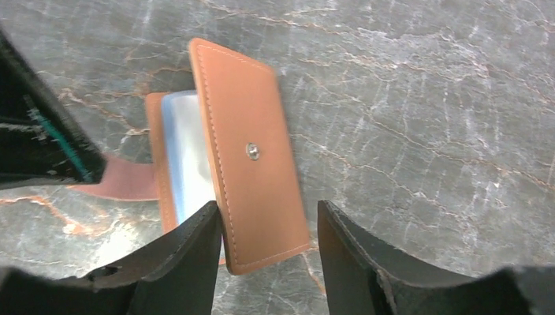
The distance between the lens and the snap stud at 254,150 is 16.4cm.
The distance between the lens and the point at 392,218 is 21.3cm.
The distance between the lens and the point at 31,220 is 19.1cm.
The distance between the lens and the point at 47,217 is 19.2cm.
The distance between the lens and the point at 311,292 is 19.9cm.
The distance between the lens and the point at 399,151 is 22.2cm.
